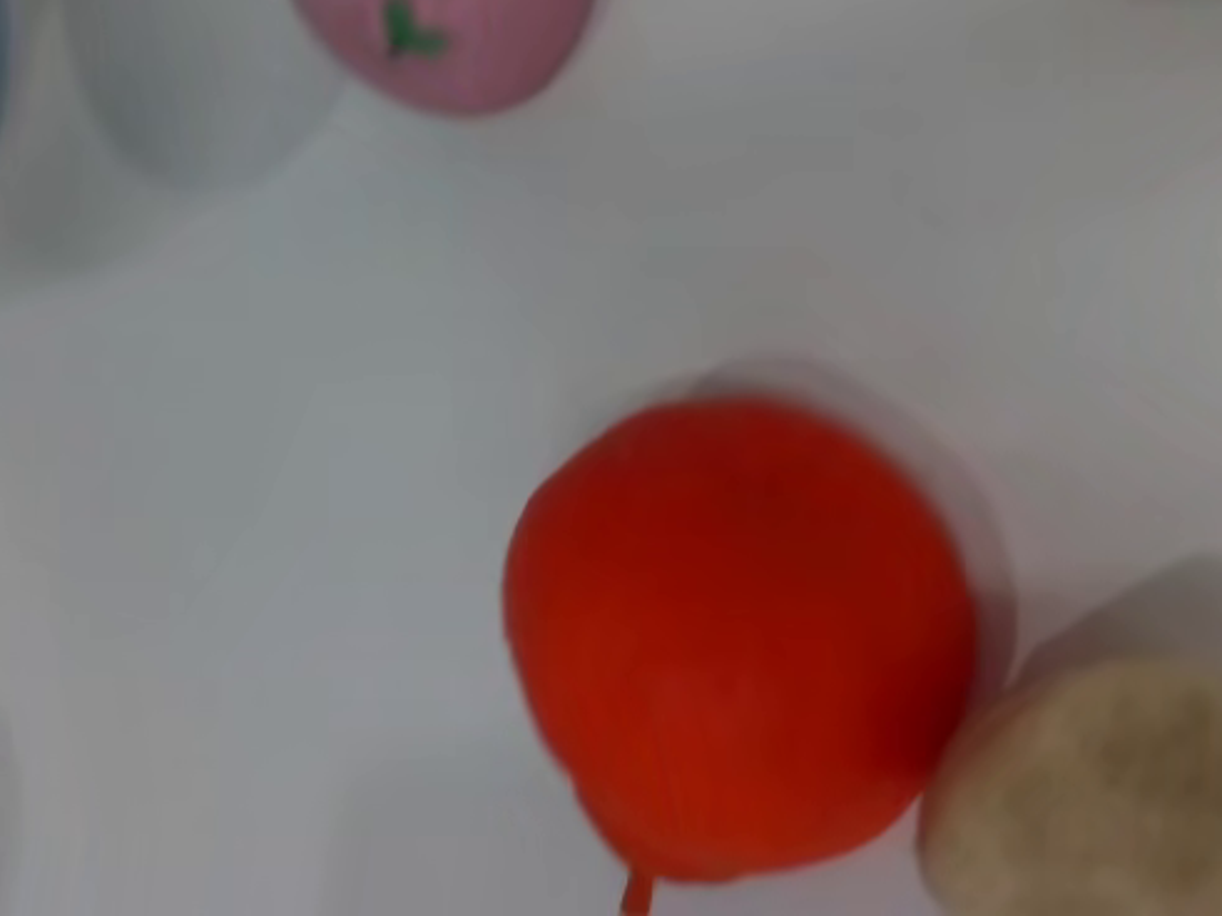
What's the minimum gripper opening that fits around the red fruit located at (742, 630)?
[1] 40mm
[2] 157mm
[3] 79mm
3
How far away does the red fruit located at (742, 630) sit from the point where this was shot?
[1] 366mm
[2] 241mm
2
